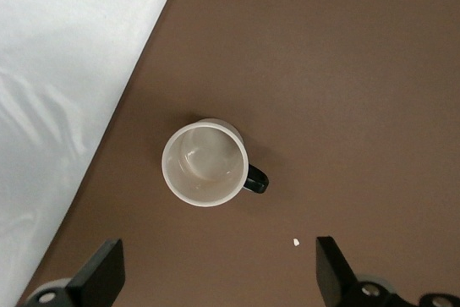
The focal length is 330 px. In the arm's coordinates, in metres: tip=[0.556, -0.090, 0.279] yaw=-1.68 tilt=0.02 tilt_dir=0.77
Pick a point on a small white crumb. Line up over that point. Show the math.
Small white crumb: at (297, 241)
Where the gripper would land: (236, 146)
Error right in the picture ≈ 0.082 m
Error up in the picture ≈ -0.136 m
Picture right, in the arm's axes = (cos(yaw), sin(yaw)) = (cos(-1.68), sin(-1.68)) = (-0.109, -0.994)
Picture up, in the arm's axes = (-sin(yaw), cos(yaw)) = (0.994, -0.109)
Move = error right × picture right + error up × picture up = 0.082 × (-0.109, -0.994) + (-0.136) × (0.994, -0.109) = (-0.144, -0.067) m
New position = tip + move = (0.556, -0.090) + (-0.144, -0.067) = (0.412, -0.157) m
Distance to move = √((-0.144)² + (-0.067)²) = 0.159 m
Lined up to begin with (within 0.02 m)? 0.159 ≥ 0.02, so no
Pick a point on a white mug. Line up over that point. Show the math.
White mug: at (204, 162)
Where the gripper would land: (236, 146)
Error right in the picture ≈ -0.044 m
Error up in the picture ≈ -0.021 m
Picture right, in the arm's axes = (cos(yaw), sin(yaw)) = (cos(-1.68), sin(-1.68)) = (-0.109, -0.994)
Picture up, in the arm's axes = (-sin(yaw), cos(yaw)) = (0.994, -0.109)
Move = error right × picture right + error up × picture up = -0.044 × (-0.109, -0.994) + (-0.021) × (0.994, -0.109) = (-0.016, 0.046) m
New position = tip + move = (0.556, -0.090) + (-0.016, 0.046) = (0.540, -0.044) m
Distance to move = √((-0.016)² + 0.046²) = 0.049 m
Lined up to begin with (within 0.02 m)? 0.049 ≥ 0.02, so no
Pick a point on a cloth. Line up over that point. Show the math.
Cloth: at (45, 71)
Where the gripper would land: (236, 146)
Error right in the picture ≈ -0.252 m
Error up in the picture ≈ 0.105 m
Picture right, in the arm's axes = (cos(yaw), sin(yaw)) = (cos(-1.68), sin(-1.68)) = (-0.109, -0.994)
Picture up, in the arm's axes = (-sin(yaw), cos(yaw)) = (0.994, -0.109)
Move = error right × picture right + error up × picture up = -0.252 × (-0.109, -0.994) + 0.105 × (0.994, -0.109) = (0.132, 0.239) m
New position = tip + move = (0.556, -0.090) + (0.132, 0.239) = (0.688, 0.149) m
Distance to move = √(0.132² + 0.239²) = 0.273 m
Lined up to begin with (within 0.02 m)? 0.273 ≥ 0.02, so no
